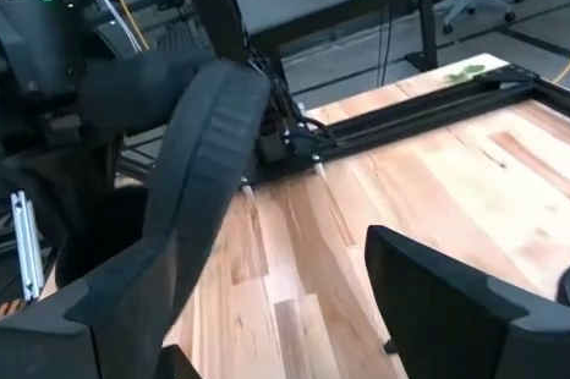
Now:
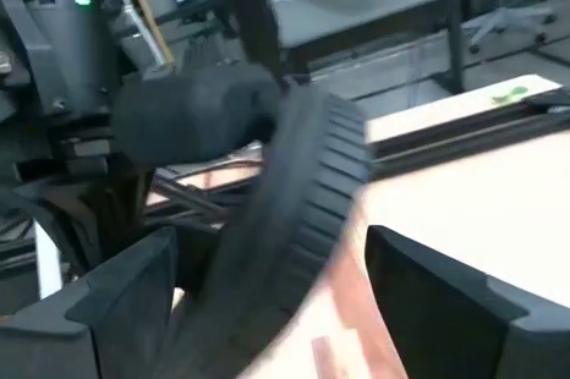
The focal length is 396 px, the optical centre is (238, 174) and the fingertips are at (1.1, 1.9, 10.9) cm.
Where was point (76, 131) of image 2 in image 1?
[49, 108]
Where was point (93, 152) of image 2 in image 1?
[66, 125]
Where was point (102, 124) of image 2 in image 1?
[71, 101]
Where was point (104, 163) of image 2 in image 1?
[77, 133]
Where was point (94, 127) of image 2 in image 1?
[65, 104]
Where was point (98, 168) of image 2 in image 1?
[72, 137]
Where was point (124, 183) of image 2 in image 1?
[95, 150]
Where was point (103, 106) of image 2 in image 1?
[70, 86]
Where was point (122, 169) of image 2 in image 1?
[93, 137]
